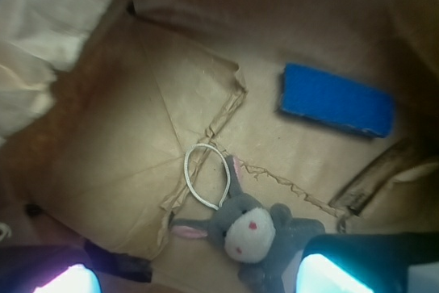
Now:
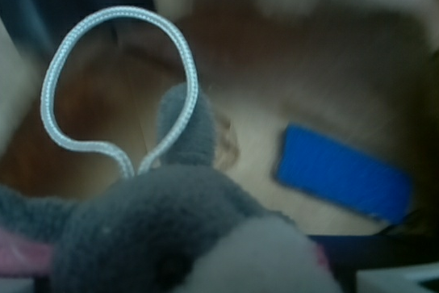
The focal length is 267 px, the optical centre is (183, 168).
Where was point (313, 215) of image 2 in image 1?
[315, 143]
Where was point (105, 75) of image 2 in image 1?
[120, 42]
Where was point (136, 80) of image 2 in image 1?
[149, 43]
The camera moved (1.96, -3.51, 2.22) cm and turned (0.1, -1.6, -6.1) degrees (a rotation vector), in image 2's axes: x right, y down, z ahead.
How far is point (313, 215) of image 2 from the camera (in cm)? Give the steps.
Same point in image 1: (315, 143)
Lens distortion: small
Without the rotation = (315, 143) rotated by (-0.1, 1.6, 6.1) degrees = (326, 158)
Shift in y = 158 − 215 = -57 px
Pixels from centre = 158 − 168 = -10 px
Depth = (focal length × move down − pixels from centre × move ahead) / shift = (267 × (-3.51) − (-10) × 2.22) / (-57) = (-937.17 − (-22.2)) / (-57) = -914.97 / (-57) = 16.1 cm
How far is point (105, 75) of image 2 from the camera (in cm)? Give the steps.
Same point in image 1: (120, 42)
Lens distortion: small
Without the rotation = (120, 42) rotated by (-0.1, 1.6, 6.1) degrees = (141, 38)
Shift in y = 38 − 75 = -37 px
Pixels from centre = 38 − 168 = -130 px
Depth = (focal length × move down − pixels from centre × move ahead) / shift = (267 × (-3.51) − (-130) × 2.22) / (-37) = (-937.17 − (-288.6)) / (-37) = -648.57 / (-37) = 17.5 cm
